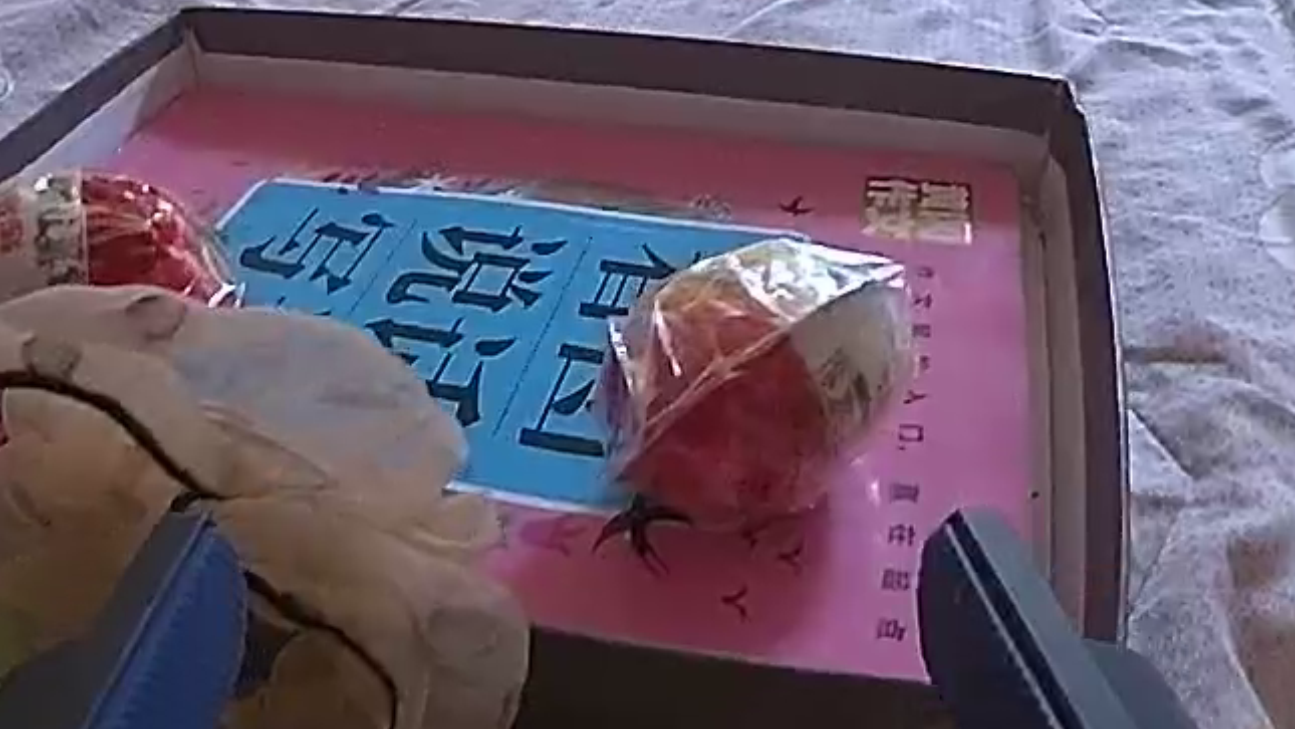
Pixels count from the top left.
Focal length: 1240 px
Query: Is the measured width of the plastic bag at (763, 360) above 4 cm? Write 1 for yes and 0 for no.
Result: 1
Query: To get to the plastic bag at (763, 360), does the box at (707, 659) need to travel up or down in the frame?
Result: up
